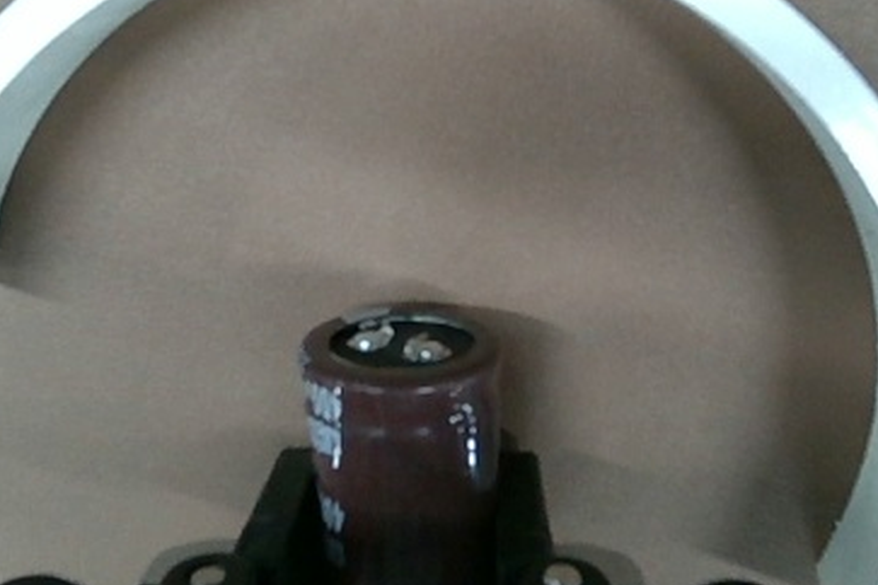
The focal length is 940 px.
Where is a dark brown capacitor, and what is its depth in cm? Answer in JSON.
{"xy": [400, 380], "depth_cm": 12.6}
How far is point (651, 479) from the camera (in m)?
0.160
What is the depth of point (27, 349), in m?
0.163
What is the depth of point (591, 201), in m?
0.148
